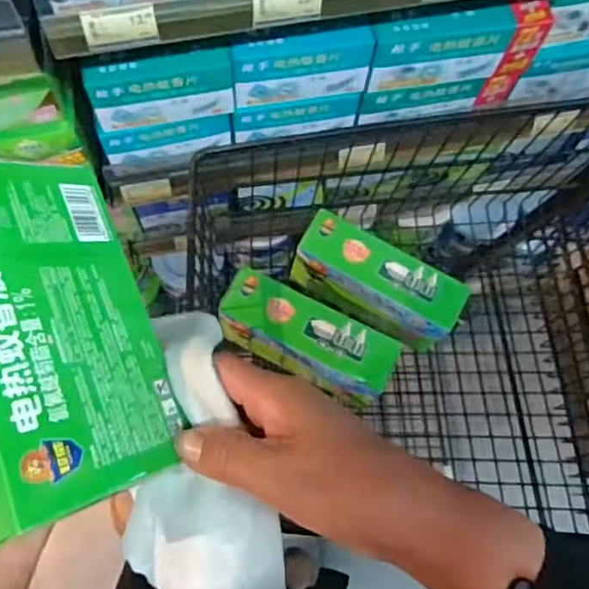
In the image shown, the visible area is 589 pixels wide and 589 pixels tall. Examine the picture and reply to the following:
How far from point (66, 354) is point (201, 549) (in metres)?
0.129

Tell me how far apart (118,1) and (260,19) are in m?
0.131

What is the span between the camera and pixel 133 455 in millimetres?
283

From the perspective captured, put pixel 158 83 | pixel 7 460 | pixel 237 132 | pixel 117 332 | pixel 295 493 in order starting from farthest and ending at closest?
pixel 237 132
pixel 158 83
pixel 117 332
pixel 295 493
pixel 7 460

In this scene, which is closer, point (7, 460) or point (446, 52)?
point (7, 460)

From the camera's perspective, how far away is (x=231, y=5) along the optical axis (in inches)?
20.38

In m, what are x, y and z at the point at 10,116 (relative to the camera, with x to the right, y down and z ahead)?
(-0.319, -0.199, 0.616)

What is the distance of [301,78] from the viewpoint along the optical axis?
26.02 inches

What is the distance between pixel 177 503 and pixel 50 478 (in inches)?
3.66

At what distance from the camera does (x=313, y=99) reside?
69.7cm

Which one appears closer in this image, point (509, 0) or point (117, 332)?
point (117, 332)

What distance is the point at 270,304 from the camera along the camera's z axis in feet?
1.982

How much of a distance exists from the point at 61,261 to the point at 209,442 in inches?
4.86

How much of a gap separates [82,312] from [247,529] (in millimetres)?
147

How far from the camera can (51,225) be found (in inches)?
12.11

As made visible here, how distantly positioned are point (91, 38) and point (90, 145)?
0.743 feet

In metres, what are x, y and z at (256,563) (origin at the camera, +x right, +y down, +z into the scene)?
(-0.021, 0.147, 0.328)

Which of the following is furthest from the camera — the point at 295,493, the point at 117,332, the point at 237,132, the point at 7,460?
the point at 237,132

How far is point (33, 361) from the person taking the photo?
26.6cm

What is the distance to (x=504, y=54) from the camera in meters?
0.689

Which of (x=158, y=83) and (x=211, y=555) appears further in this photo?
(x=158, y=83)

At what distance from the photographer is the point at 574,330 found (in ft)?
2.629

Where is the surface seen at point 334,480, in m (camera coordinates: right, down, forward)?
(0.018, 0.084, 0.272)
